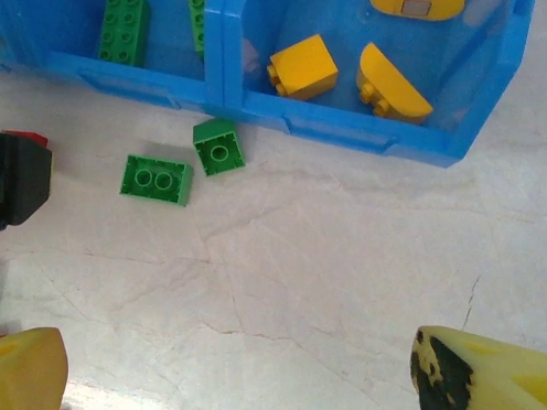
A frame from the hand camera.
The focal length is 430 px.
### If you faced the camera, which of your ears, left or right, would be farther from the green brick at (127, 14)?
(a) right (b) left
b

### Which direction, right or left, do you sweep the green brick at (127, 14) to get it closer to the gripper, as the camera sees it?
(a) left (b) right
b

